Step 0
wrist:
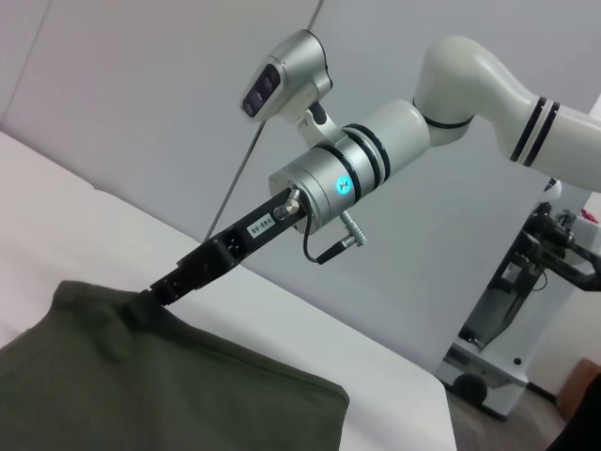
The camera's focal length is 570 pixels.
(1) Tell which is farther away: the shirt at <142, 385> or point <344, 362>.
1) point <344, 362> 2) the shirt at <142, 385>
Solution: 1) point <344, 362>
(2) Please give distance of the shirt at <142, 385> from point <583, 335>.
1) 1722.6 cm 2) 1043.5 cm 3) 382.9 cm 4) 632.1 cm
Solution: 3) 382.9 cm
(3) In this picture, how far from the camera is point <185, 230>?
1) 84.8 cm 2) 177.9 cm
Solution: 1) 84.8 cm
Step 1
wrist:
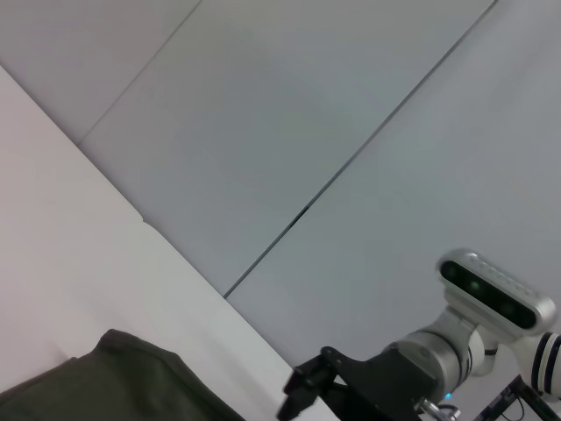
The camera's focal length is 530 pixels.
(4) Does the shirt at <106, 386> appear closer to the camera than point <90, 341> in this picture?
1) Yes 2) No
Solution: 1) Yes
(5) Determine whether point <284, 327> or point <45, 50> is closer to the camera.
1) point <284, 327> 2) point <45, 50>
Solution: 1) point <284, 327>
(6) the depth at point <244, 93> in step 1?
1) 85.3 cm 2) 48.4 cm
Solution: 1) 85.3 cm
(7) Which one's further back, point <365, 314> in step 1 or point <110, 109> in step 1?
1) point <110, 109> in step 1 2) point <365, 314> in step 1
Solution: 1) point <110, 109> in step 1
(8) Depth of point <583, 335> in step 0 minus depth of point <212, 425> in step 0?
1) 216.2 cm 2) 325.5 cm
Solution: 2) 325.5 cm
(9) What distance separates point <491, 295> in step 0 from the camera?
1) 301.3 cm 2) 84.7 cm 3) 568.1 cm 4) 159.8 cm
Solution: 1) 301.3 cm
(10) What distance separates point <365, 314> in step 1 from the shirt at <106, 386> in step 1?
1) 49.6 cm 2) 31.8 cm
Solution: 1) 49.6 cm
